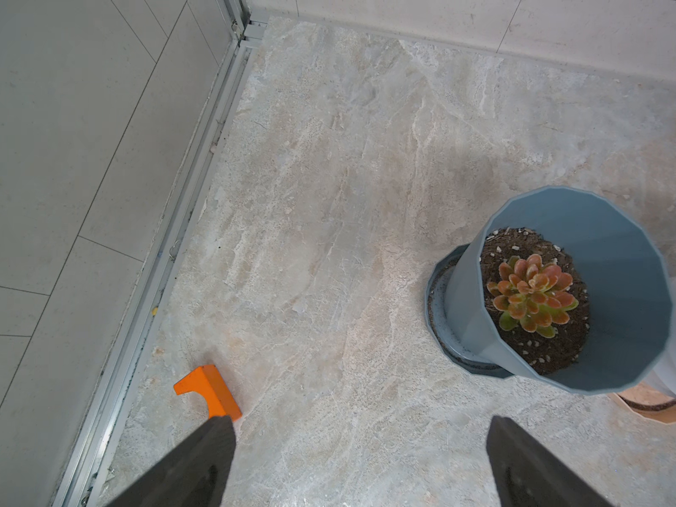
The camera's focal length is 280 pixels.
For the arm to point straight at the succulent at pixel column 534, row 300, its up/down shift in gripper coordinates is 1.4 in down.
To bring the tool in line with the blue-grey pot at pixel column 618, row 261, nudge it right.
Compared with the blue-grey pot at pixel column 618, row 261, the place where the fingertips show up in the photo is lower.
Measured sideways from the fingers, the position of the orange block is 5.7 in left.
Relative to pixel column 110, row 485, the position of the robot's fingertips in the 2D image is higher.
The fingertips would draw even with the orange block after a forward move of 5.0 in.
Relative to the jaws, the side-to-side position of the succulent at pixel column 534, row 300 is 5.4 in right.
